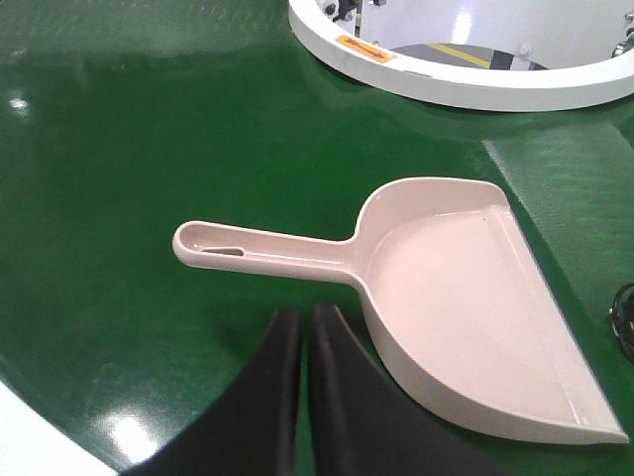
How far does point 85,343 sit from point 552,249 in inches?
15.33

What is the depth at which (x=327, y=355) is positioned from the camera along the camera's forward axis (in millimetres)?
91

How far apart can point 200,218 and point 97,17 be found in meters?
0.50

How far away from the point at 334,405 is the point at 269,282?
0.32 meters

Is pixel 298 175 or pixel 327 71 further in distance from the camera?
pixel 327 71

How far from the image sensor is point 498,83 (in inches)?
22.06

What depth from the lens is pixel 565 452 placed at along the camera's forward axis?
0.31m

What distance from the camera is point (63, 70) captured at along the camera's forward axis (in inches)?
25.49

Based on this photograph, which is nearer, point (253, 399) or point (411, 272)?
point (253, 399)

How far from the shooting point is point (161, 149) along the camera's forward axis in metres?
0.53

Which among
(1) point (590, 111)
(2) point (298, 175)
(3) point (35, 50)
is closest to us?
(2) point (298, 175)

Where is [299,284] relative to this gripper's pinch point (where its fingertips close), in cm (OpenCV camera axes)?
(-0.4, 2.6, 28.0)

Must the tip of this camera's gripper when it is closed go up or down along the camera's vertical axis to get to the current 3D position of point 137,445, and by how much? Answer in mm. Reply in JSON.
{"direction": "down", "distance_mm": 115}

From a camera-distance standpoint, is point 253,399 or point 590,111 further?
point 590,111

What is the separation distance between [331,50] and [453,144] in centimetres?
21.2

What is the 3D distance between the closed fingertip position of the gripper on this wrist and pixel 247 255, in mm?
202

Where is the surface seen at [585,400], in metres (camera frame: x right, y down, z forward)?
(0.188, 0.123, 0.328)

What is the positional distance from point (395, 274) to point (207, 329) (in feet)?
0.51

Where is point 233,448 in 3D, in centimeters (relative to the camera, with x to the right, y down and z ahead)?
(-0.9, 3.0, 6.3)

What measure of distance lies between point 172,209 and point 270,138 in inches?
5.75

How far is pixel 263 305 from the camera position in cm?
38.6

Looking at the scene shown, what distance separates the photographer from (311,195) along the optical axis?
1.583ft

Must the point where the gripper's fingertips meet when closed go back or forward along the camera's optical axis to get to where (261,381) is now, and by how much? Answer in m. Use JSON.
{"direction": "back", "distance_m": 0.039}

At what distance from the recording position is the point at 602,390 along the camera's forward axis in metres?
0.34

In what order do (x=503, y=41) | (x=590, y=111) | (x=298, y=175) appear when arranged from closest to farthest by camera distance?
(x=298, y=175) < (x=590, y=111) < (x=503, y=41)

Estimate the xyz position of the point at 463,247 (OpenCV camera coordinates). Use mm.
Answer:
(138, 27, 425)

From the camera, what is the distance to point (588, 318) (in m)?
0.38
